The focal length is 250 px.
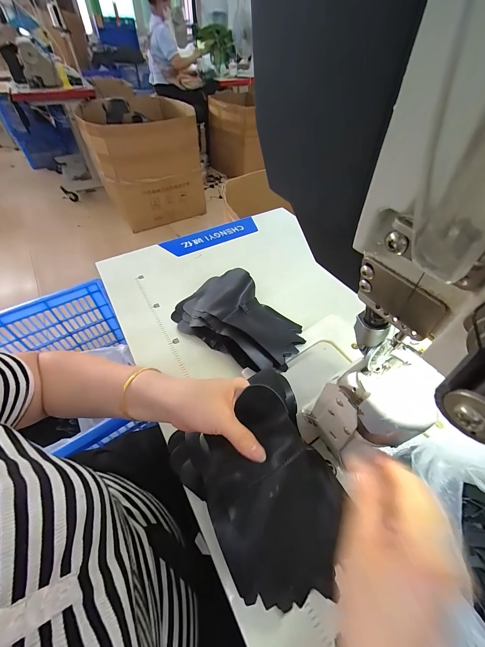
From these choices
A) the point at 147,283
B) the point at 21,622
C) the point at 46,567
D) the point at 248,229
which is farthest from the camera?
the point at 248,229

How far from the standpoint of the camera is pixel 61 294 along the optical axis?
73.7 centimetres

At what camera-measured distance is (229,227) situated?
26.85 inches

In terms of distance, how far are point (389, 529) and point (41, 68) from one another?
2.844m

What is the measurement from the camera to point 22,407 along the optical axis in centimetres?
28.2

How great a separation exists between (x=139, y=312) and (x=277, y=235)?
392 mm

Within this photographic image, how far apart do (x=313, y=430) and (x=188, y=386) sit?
185 millimetres

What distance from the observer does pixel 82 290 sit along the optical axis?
757mm

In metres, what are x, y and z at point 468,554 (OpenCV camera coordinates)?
(0.219, 0.225, 0.246)

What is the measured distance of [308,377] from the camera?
0.385 metres

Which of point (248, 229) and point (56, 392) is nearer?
point (56, 392)

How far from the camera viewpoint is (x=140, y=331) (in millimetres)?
466

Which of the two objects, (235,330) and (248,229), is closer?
(235,330)

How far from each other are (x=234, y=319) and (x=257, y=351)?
64 mm

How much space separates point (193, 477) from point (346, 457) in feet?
0.600

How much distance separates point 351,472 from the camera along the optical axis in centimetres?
21.1

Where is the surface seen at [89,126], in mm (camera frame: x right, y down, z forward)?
(-881, -1131, 1458)

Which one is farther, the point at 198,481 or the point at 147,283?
the point at 147,283

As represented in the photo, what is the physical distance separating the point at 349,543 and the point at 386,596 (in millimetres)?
30

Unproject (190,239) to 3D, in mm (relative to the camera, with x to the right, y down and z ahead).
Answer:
(-133, -213, 645)

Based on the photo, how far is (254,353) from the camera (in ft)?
1.284

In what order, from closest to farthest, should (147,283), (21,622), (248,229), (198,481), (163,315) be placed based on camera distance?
(21,622) → (198,481) → (163,315) → (147,283) → (248,229)

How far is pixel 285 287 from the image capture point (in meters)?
0.541
